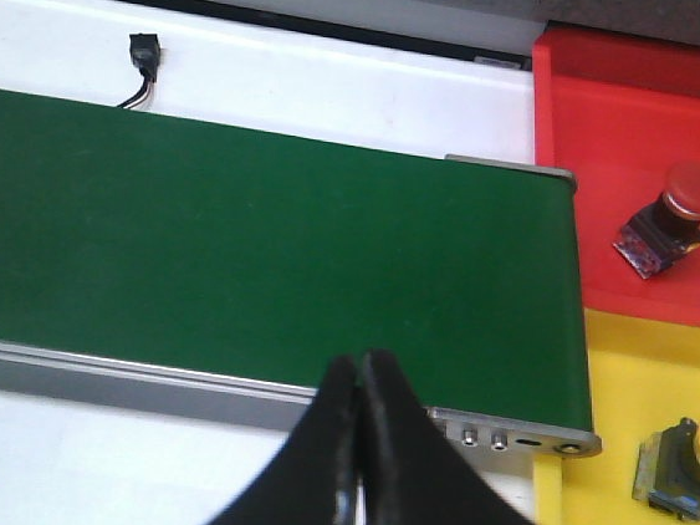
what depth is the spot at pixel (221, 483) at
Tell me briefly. Depth: 0.323 m.
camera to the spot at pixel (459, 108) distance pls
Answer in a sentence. It's about 0.476 m away.
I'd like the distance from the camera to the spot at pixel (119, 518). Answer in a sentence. The spot at pixel (119, 518) sits about 0.312 m away.
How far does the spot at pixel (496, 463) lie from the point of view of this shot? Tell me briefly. 0.335 m, roughly.
